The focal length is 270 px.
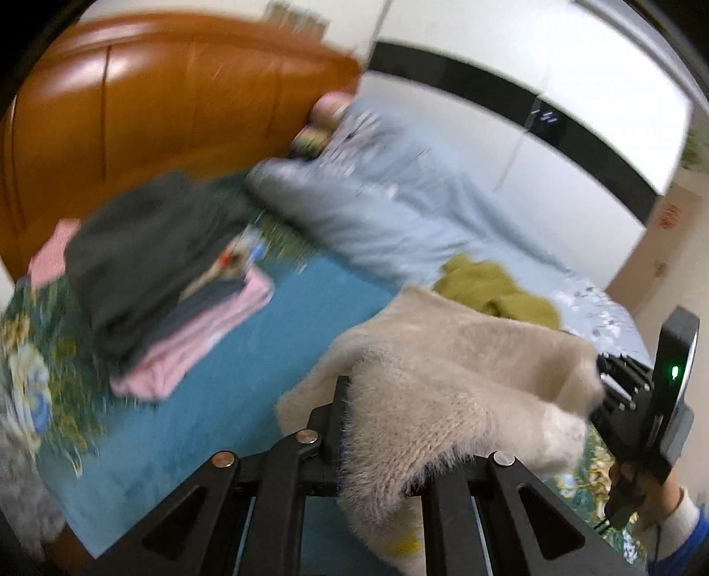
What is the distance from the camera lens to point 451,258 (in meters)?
0.630

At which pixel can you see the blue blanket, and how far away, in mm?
(231, 390), 327 mm

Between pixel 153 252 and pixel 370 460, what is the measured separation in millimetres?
288

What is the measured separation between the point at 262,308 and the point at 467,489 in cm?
44.0

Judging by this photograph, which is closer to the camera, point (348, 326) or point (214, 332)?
point (214, 332)

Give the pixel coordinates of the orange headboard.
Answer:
(169, 98)

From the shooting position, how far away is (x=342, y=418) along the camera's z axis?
8.4 cm

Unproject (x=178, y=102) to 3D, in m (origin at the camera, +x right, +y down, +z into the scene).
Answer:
(-0.521, -0.561, 0.471)

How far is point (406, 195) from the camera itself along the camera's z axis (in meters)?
0.848

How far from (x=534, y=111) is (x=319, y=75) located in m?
1.168

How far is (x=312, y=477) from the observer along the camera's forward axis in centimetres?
6.2

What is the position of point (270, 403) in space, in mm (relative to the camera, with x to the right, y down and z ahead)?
(-125, 141, 335)

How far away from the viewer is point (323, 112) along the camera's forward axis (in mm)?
949

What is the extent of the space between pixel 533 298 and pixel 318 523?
1.789 feet

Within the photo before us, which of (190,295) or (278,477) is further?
(190,295)

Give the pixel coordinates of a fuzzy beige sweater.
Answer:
(448, 377)

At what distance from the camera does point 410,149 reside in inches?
32.71

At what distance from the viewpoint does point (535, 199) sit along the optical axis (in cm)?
124.8

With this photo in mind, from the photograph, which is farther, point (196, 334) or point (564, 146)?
point (564, 146)

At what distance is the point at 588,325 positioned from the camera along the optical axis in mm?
667
